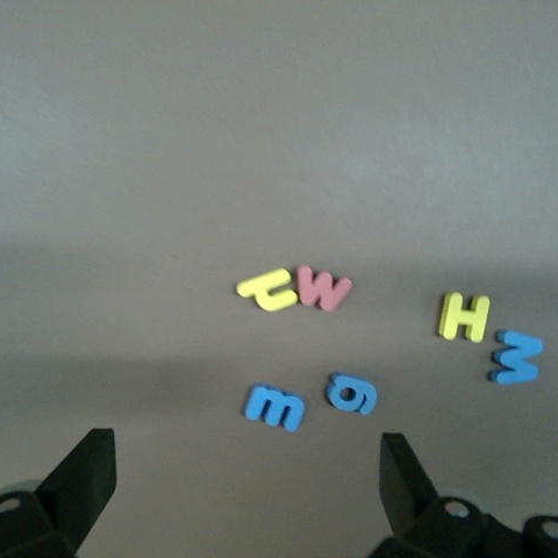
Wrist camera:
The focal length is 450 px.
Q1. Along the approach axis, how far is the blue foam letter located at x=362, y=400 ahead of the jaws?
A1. Estimated 14.3 centimetres.

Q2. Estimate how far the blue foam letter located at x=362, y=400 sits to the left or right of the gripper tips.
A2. About 6.9 centimetres right, I think.

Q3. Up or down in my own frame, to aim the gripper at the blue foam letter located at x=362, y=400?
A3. Shift down.

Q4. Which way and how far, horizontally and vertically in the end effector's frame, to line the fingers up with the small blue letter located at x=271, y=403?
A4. Move 0.7 centimetres right and 3.0 centimetres down.

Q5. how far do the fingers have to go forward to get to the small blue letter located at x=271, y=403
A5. Close to 13.4 centimetres.

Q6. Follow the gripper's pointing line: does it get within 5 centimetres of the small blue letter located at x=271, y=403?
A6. yes

